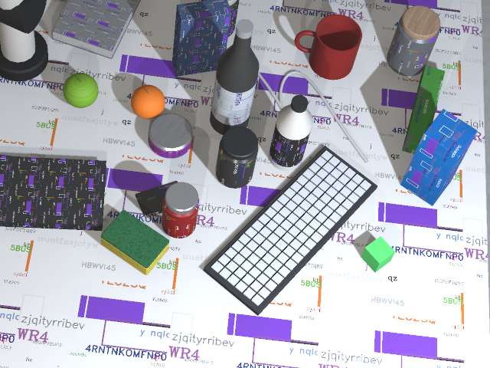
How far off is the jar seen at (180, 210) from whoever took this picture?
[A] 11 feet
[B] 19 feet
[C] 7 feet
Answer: [C] 7 feet
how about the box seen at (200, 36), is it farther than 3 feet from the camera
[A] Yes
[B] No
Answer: [A] Yes
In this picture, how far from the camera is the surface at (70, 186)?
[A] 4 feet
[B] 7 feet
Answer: [B] 7 feet
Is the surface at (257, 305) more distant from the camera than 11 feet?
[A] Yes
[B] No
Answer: [B] No
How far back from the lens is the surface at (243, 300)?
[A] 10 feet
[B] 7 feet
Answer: [B] 7 feet
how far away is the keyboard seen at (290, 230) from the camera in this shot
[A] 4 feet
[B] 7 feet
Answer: [B] 7 feet
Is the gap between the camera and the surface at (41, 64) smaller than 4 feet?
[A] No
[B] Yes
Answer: [A] No
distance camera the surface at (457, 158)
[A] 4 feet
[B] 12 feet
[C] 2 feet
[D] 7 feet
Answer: [D] 7 feet
